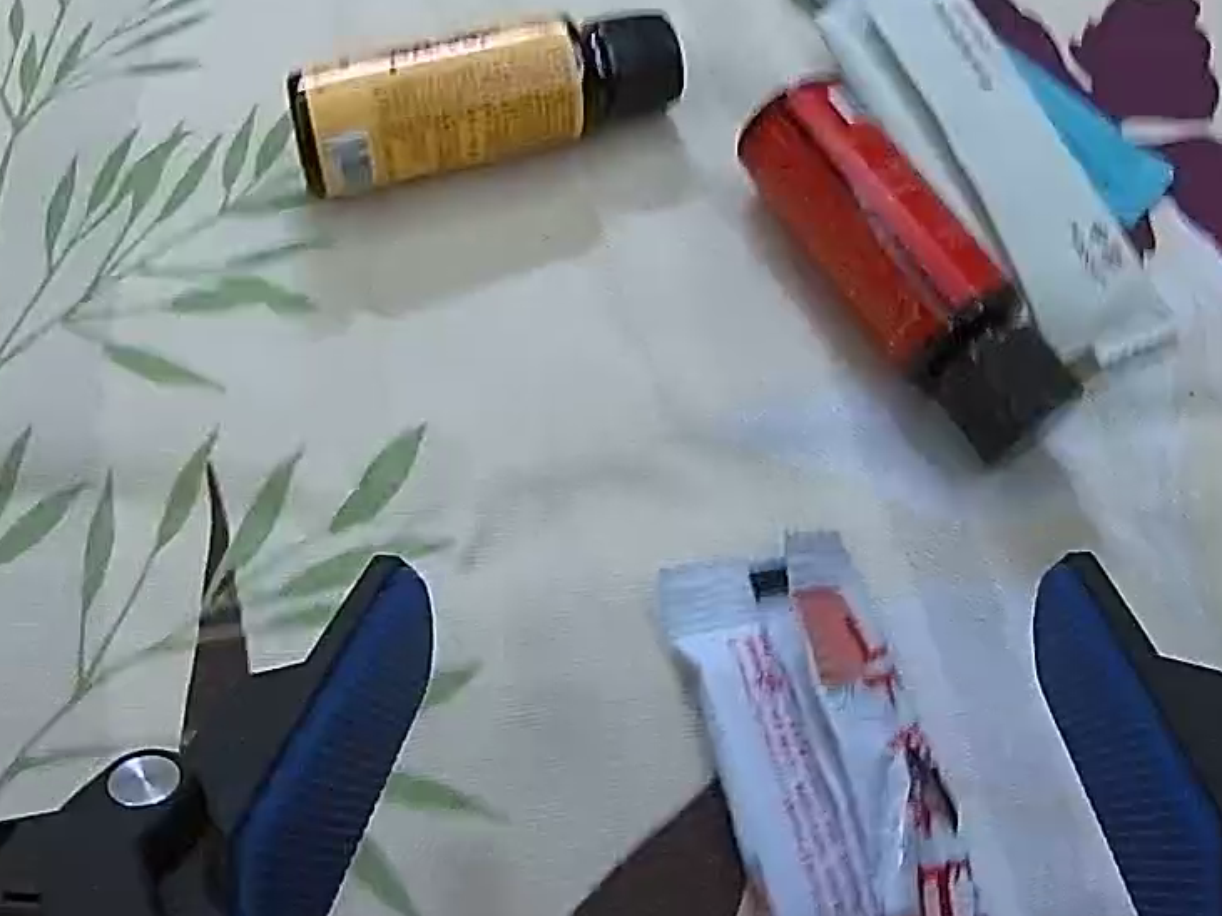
<question>If a spotlight sweeping sideways lit the red bottle at (x=903, y=263) first and then the orange bottle at (x=485, y=101), which way was it moving, left or right?
A: left
B: right</question>
<answer>A</answer>
<question>If this photo were flipped vertically, which side of the orange bottle at (x=485, y=101) would the red bottle at (x=903, y=263) appear on, right or left?
A: left
B: right</question>
<answer>B</answer>
<question>To crop the orange bottle at (x=485, y=101) out of the photo while keeping the red bottle at (x=903, y=263), which edge should you trim from: bottom or top?
A: bottom
B: top</question>
<answer>B</answer>
